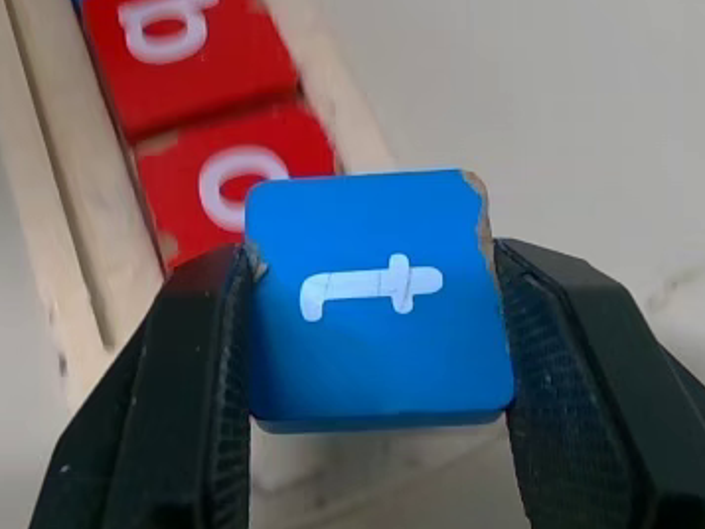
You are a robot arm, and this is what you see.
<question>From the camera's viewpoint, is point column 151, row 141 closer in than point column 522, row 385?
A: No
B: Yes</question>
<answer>A</answer>
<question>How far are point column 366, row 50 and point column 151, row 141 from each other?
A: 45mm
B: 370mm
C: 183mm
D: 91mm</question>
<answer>A</answer>
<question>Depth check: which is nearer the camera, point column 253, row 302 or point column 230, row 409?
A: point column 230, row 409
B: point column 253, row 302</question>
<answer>A</answer>
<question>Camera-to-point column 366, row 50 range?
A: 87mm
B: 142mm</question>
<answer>B</answer>
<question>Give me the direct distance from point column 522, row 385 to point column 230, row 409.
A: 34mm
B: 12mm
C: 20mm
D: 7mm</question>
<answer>A</answer>
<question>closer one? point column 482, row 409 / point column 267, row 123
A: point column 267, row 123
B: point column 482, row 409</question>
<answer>B</answer>
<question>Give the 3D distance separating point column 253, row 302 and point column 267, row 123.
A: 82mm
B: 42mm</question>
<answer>B</answer>
